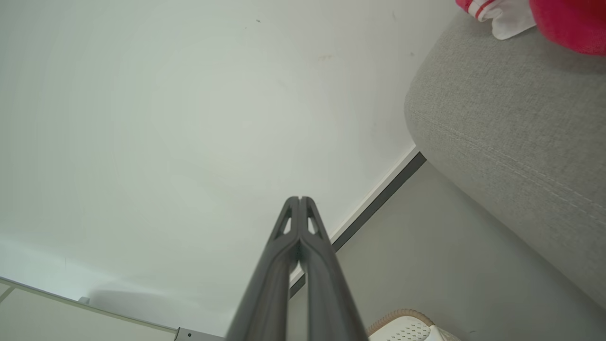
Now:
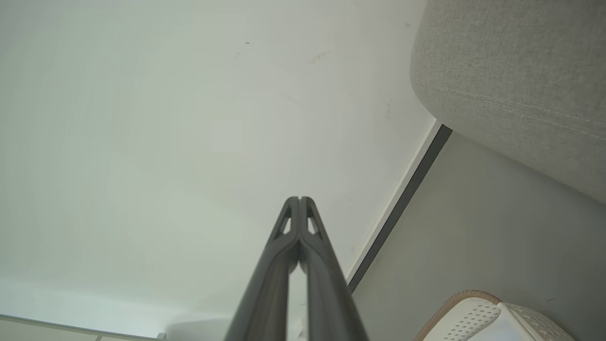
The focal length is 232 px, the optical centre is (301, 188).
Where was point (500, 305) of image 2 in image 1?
[432, 327]
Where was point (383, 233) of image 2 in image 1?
[339, 242]
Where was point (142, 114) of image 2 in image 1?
[123, 57]
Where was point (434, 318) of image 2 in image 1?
[370, 329]
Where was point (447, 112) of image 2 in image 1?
[431, 143]
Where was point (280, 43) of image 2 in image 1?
[290, 31]
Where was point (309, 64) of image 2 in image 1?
[313, 61]
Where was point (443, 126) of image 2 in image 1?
[419, 153]
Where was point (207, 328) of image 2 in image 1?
[136, 302]
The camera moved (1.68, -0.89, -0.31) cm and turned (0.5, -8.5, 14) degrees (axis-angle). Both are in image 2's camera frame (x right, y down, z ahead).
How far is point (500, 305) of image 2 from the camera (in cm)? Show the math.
In image 1: (432, 327)
Lens distortion: too large to triangulate
Depth: about 31.2 cm
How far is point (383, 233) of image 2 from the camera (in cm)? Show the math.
In image 1: (339, 242)
Lens distortion: small
Corrected for the turn = (339, 242) rotated by (-0.5, 8.5, -14) degrees = (388, 231)
Parallax in x = 388 - 383 = 5 px, too small to triangulate
Depth: about 81.8 cm
